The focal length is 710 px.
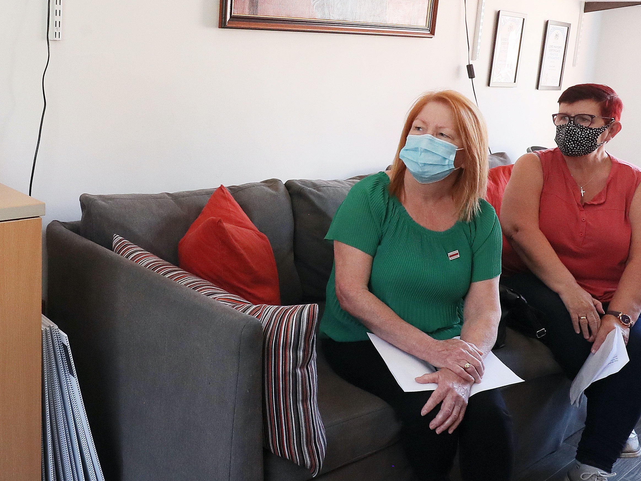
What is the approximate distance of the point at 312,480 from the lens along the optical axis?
1.60m

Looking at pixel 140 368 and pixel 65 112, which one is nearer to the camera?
pixel 140 368

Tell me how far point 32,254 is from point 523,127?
3.13 m

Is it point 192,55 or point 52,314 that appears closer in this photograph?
point 52,314

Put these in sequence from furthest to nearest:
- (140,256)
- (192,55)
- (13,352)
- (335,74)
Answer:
(335,74)
(192,55)
(140,256)
(13,352)

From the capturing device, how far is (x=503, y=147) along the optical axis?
384cm

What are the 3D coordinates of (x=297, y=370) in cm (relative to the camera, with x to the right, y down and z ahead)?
(-5, 26, 147)

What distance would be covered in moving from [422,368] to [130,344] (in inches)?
27.9

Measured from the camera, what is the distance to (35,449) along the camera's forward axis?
1491 mm

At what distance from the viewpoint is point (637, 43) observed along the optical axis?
448 centimetres

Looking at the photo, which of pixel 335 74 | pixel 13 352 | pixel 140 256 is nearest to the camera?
pixel 13 352

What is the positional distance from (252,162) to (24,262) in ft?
4.22

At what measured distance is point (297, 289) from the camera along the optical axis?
7.64 ft

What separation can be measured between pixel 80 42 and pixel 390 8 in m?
1.42

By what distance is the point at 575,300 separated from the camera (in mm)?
2287

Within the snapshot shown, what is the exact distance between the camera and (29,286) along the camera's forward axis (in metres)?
1.38

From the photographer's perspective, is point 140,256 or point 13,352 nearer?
point 13,352

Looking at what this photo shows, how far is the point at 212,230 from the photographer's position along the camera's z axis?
74.6 inches

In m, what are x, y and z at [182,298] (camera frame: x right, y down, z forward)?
(-0.30, 0.12, 1.50)

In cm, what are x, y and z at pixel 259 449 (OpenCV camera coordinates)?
(-13, 42, 145)

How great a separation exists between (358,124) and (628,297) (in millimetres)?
1171

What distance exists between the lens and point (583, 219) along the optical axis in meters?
2.40

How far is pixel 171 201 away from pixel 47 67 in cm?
52
